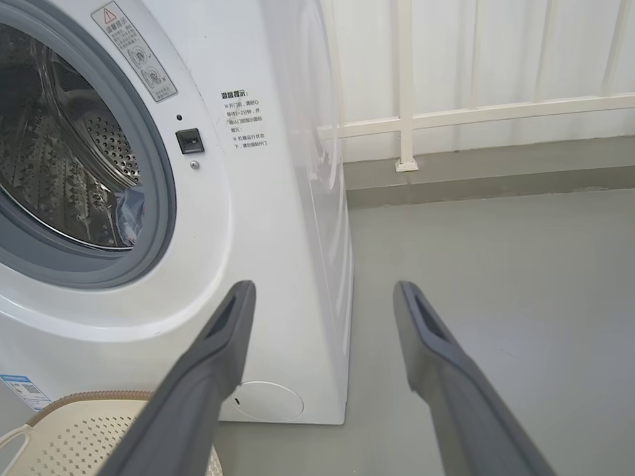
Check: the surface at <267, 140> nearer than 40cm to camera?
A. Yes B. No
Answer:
A.
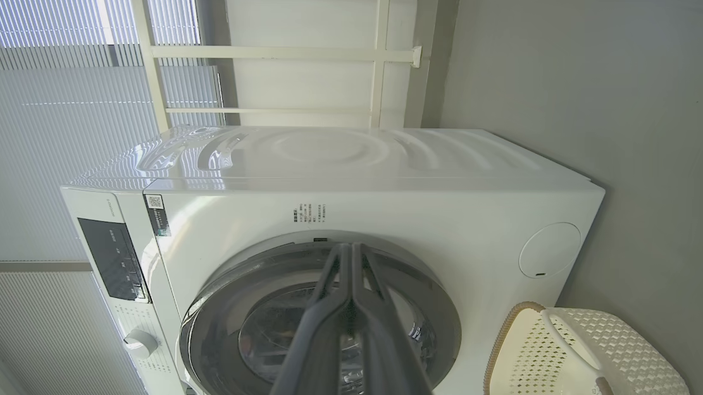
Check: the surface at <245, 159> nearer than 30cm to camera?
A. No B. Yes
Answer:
A.
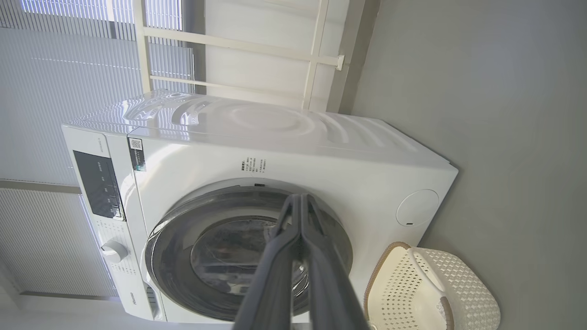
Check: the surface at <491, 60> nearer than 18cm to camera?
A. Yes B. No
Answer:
B.
